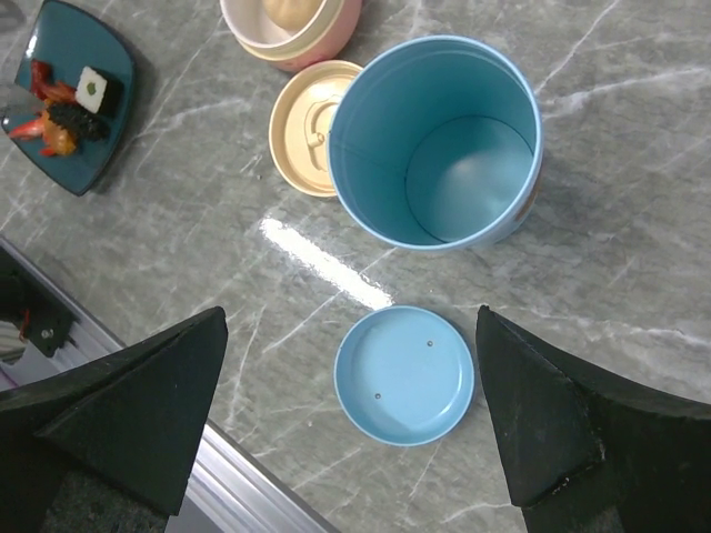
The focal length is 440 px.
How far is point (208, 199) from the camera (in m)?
0.454
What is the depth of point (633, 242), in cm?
31.6
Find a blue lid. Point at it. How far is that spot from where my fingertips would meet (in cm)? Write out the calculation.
Where the fingertips would meet: pixel (348, 318), depth ≈ 14.9 cm
Blue lid: pixel (403, 372), depth ≈ 37.2 cm
Forward = object depth - fingertip depth = 37.2 - 14.9 = 22.3 cm
Right of the fingertips ≈ 3.9 cm
Down from the fingertips ≈ 7.4 cm
Total distance = sqrt(forward^2 + right^2 + down^2) = sqrt(22.3^2 + 3.9^2 + 7.4^2) = 23.8 cm
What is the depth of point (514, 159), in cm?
33.7
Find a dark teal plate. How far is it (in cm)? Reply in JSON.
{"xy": [70, 39], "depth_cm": 49.5}
